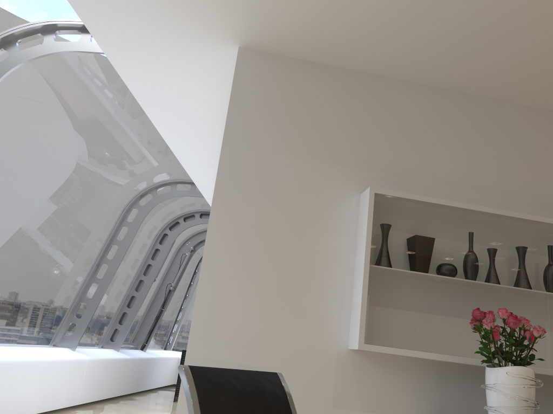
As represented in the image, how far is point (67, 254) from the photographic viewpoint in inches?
235

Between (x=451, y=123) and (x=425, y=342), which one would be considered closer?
(x=425, y=342)

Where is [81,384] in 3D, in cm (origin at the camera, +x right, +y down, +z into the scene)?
(-255, 233, 628)

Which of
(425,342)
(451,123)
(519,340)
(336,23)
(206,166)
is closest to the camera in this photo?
(519,340)

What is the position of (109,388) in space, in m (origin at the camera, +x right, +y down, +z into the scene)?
(-2.50, 2.73, 7.16)

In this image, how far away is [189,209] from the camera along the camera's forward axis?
27.5 ft

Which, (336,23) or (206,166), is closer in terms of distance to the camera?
(336,23)

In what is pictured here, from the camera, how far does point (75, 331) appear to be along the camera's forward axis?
6494 millimetres

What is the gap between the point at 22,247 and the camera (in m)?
5.12

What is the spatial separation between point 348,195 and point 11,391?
410 cm

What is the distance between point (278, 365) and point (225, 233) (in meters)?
0.79

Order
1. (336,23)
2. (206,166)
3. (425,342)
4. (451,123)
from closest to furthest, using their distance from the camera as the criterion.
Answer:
(425,342) → (336,23) → (451,123) → (206,166)

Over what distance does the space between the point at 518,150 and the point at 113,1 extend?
2759 mm

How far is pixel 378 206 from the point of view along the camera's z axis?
2777mm

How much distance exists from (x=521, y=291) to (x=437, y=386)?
2.41ft

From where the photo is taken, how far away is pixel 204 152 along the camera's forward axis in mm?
4921

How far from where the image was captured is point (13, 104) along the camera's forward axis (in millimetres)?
4227

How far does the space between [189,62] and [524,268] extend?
254cm

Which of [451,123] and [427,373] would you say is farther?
[451,123]

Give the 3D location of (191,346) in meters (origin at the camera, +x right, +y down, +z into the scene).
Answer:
(-0.46, 0.75, 2.57)

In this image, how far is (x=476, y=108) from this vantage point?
3265 millimetres

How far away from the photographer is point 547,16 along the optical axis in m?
2.51

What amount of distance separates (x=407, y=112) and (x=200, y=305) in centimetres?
182
